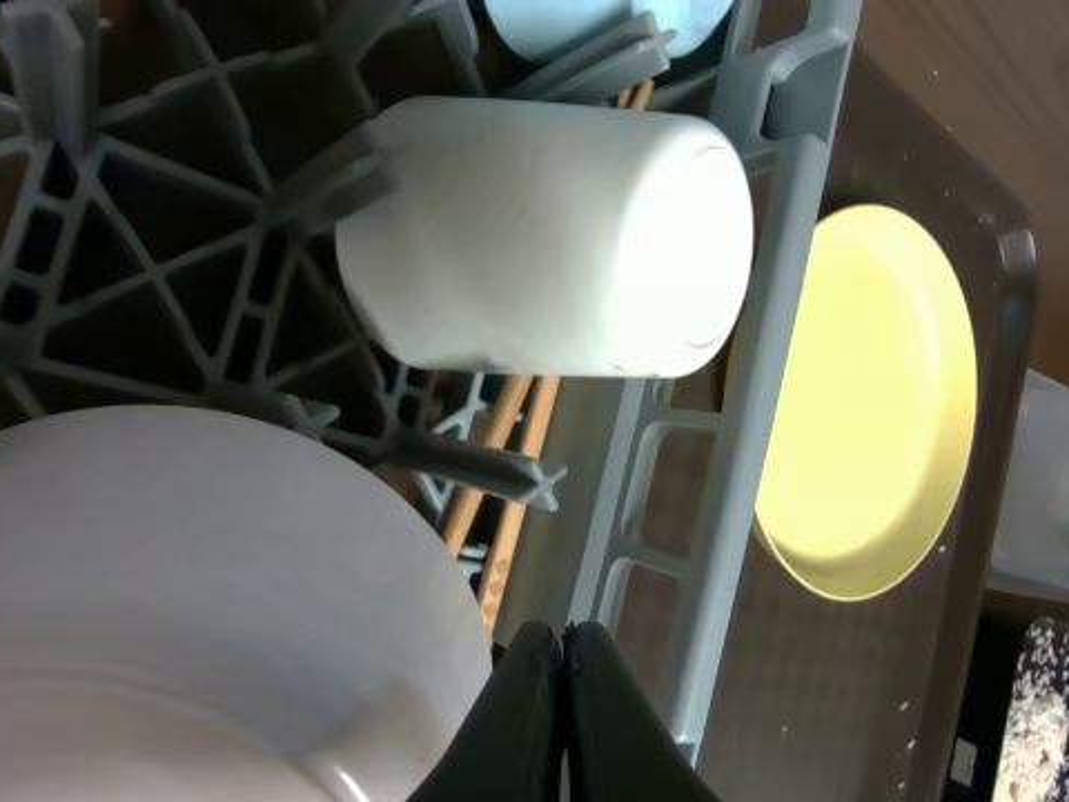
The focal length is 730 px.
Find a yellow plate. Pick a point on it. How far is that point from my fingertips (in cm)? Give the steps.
Where the fingertips would meet: pixel (545, 658), depth: about 9.5 cm
Yellow plate: pixel (871, 435), depth: about 37.6 cm
Ahead = object depth - fingertip depth = 37.6 - 9.5 = 28.1 cm
Right of the fingertips: about 16.7 cm
Down from the fingertips: about -1.6 cm
Total distance = sqrt(ahead^2 + right^2 + down^2) = sqrt(28.1^2 + 16.7^2 + (-1.6)^2) = 32.7 cm
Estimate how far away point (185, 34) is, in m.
0.18
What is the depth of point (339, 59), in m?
0.20
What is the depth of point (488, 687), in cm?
7.4
